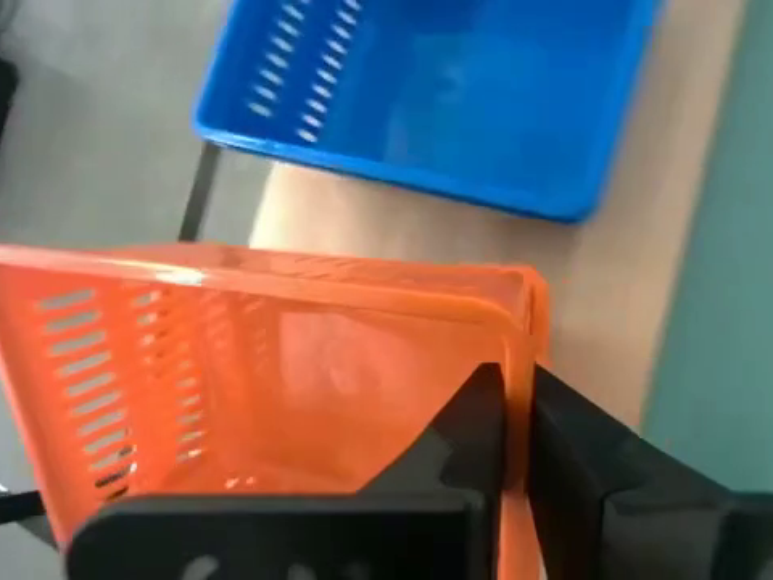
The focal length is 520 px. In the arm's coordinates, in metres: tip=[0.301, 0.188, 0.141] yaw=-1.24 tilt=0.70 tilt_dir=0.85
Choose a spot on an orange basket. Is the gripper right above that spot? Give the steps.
Orange basket: pixel (221, 369)
Where the gripper would land: (604, 405)
Error right in the picture: about -0.111 m
Error up in the picture: about 0.010 m
Picture right, in the arm's axes = (cos(yaw), sin(yaw)) = (cos(-1.24), sin(-1.24)) = (0.325, -0.946)
Picture up, in the arm's axes = (-sin(yaw), cos(yaw)) = (0.946, 0.325)
Move = error right * picture right + error up * picture up = -0.111 * (0.325, -0.946) + 0.010 * (0.946, 0.325) = (-0.027, 0.108) m
New position = tip + move = (0.301, 0.188) + (-0.027, 0.108) = (0.274, 0.296) m
Distance to move = sqrt((-0.027)^2 + 0.108^2) = 0.111 m
Lined up (within 0.02 m)? 0.111 >= 0.02, so no
